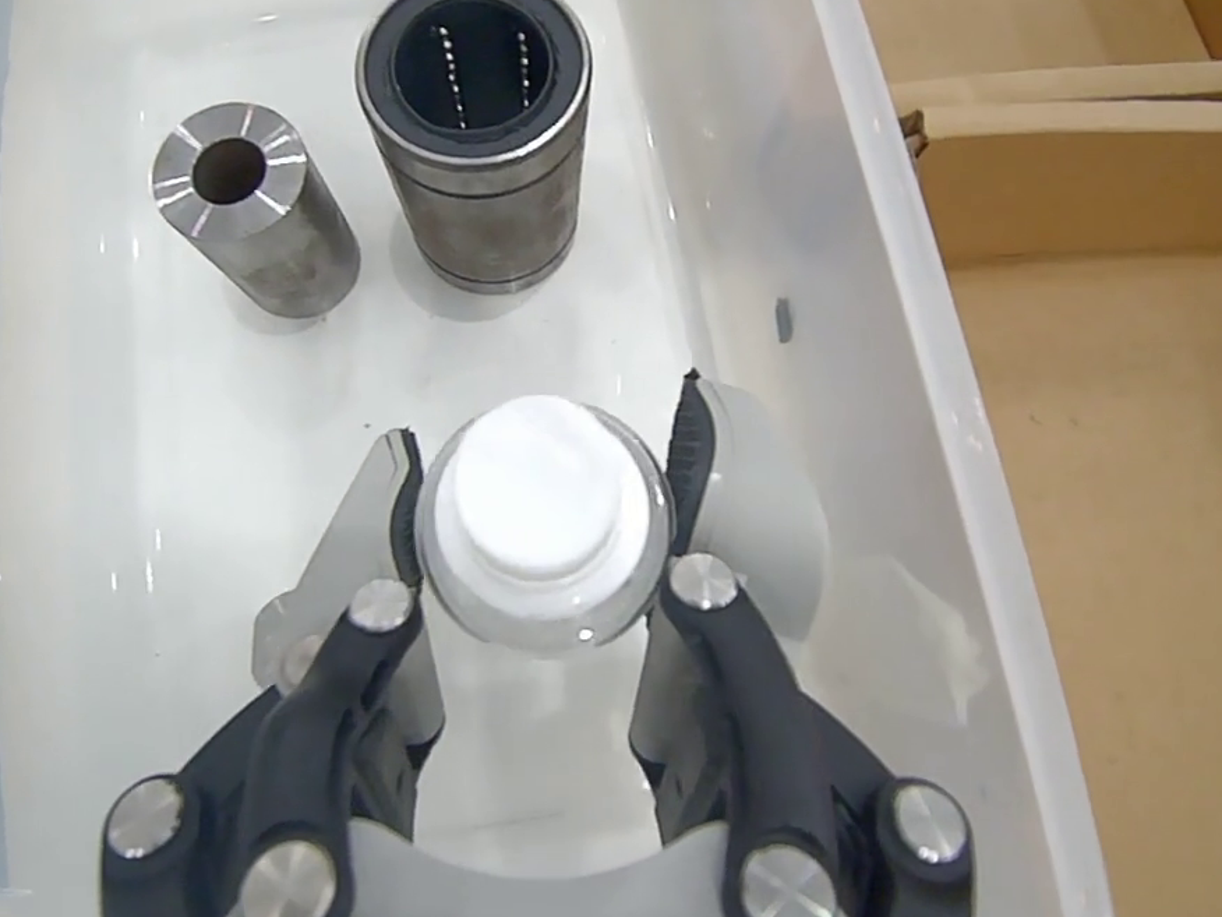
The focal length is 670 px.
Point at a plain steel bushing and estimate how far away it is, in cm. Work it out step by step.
Location: (254, 205)
Endpoints: (211, 261), (310, 162)
Size in pixels = √((310 - 211)² + (261 - 162)²) = 140 px
Actual size ≈ 3.4 cm
Distance from the camera = focal length · actual size / size in pixels = 670 · 3.4 / 140 = 16.3 cm
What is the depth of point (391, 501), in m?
0.11
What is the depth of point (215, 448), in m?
0.20
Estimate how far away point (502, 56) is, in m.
0.16
